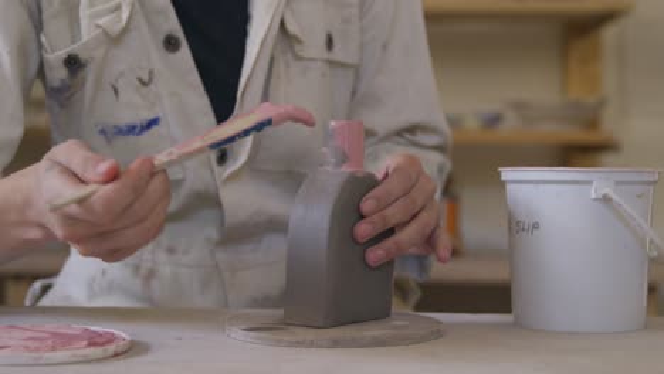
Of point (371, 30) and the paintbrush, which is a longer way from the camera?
point (371, 30)
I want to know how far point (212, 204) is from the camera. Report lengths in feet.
approximately 6.0 ft
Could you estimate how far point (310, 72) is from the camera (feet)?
approximately 6.2 ft
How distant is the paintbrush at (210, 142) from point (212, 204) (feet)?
approximately 1.5 ft
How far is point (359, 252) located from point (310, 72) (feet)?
approximately 1.5 ft
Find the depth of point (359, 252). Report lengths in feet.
approximately 4.9 ft
